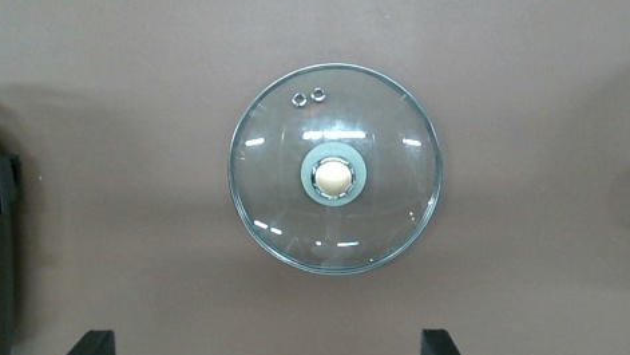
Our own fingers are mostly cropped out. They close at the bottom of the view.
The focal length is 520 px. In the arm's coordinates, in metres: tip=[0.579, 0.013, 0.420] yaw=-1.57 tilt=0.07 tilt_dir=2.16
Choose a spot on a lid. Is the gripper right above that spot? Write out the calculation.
Lid: pixel (335, 168)
Going straight down, the gripper lands at: (315, 153)
Gap right in the picture ≈ 0.022 m
Gap up in the picture ≈ -0.014 m
Picture right, in the arm's axes = (cos(yaw), sin(yaw)) = (cos(-1.57), sin(-1.57)) = (0.001, -1.000)
Picture up, in the arm's axes = (-sin(yaw), cos(yaw)) = (1.000, 0.001)
Move = gap right · picture right + gap up · picture up = 0.022 · (0.001, -1.000) + (-0.014) · (1.000, 0.001) = (-0.014, -0.022) m
New position = tip + move = (0.579, 0.013) + (-0.014, -0.022) = (0.565, -0.009) m
Length of the move = √((-0.014)² + (-0.022)²) = 0.026 m
Lined up (within 0.02 m)? 0.026 ≥ 0.02, so no
